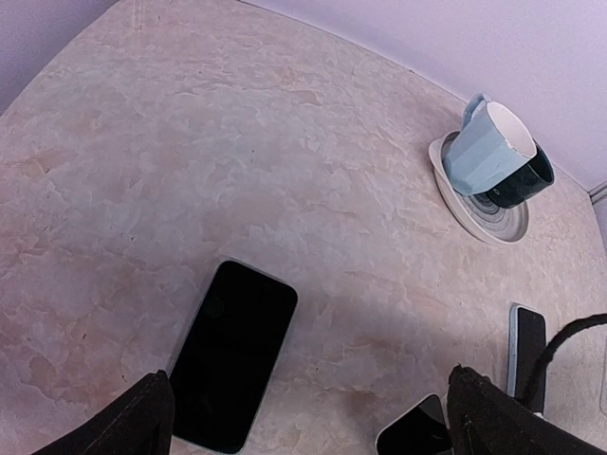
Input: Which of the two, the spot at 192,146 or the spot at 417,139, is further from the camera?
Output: the spot at 417,139
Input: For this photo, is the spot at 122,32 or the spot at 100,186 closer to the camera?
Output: the spot at 100,186
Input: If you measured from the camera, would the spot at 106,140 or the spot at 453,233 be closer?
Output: the spot at 106,140
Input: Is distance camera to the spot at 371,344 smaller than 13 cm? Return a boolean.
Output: false
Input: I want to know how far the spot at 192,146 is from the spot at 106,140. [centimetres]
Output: 8.9 cm
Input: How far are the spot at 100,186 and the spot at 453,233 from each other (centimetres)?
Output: 39.2 cm
